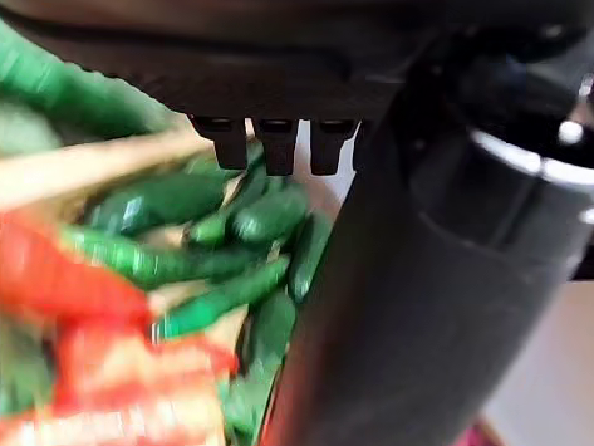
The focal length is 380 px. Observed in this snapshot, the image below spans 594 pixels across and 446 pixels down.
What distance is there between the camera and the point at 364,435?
0.060 meters

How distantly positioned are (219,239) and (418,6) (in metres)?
0.286

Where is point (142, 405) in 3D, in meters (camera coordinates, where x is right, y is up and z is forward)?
(-0.071, -0.084, 0.178)

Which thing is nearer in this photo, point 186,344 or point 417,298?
point 417,298

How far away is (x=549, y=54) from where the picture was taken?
0.048 metres

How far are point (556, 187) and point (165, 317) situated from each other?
21.2cm

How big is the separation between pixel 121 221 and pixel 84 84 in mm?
81

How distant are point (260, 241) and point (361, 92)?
27.5 centimetres

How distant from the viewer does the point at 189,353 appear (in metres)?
0.219

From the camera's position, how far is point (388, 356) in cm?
5.2

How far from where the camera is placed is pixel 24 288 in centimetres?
14.4

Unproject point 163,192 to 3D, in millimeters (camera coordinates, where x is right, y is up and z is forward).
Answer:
(-93, 21, 268)

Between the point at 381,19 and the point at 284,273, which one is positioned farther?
the point at 284,273

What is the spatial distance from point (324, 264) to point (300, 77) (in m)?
0.031

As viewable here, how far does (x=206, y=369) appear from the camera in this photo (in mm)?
226

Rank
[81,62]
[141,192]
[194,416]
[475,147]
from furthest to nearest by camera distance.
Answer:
1. [141,192]
2. [194,416]
3. [81,62]
4. [475,147]

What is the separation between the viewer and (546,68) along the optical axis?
4.8 cm

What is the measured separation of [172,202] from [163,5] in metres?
0.240

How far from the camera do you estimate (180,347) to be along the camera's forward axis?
21.6 cm

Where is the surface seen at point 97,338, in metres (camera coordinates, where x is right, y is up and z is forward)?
(-0.091, -0.053, 0.177)

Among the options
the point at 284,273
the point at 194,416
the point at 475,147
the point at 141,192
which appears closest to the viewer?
the point at 475,147

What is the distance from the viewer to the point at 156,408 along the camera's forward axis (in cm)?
18.2

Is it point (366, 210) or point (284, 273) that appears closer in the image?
point (366, 210)
